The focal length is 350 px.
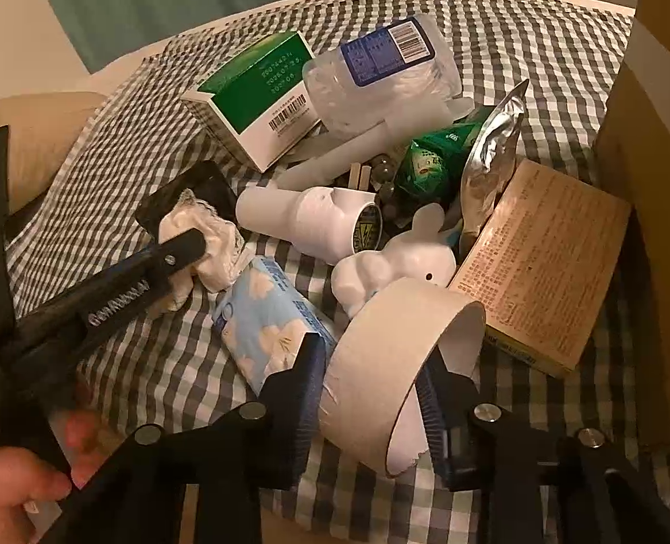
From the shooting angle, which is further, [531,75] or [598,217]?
[531,75]

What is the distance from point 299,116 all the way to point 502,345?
0.217m

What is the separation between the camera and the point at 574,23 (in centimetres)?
26.5

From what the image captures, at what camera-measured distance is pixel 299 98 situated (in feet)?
0.815

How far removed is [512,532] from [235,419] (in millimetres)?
64

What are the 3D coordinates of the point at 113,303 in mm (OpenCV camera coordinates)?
(-84, 13, 115)

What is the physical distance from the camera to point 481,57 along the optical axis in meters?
0.274

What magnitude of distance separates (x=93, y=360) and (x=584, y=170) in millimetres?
399

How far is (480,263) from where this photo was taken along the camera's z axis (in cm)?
16.3

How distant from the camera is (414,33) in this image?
0.539ft

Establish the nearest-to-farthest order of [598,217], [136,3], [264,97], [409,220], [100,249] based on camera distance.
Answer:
[598,217] → [409,220] → [264,97] → [100,249] → [136,3]

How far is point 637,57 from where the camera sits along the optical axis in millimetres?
107

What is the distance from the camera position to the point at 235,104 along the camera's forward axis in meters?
0.222

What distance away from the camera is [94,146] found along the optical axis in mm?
423

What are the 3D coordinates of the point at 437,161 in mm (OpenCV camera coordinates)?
(53, -57, 171)

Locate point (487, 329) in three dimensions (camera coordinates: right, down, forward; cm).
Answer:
(7.1, 2.8, 15.3)

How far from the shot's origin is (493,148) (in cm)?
13.0

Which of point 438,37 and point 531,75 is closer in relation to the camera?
point 438,37

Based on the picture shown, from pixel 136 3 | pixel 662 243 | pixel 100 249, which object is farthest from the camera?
pixel 136 3

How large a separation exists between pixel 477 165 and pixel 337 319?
115mm

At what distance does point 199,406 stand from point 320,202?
14.1 centimetres

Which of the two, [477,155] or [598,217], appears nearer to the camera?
[477,155]

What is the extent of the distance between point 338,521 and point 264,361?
90 mm
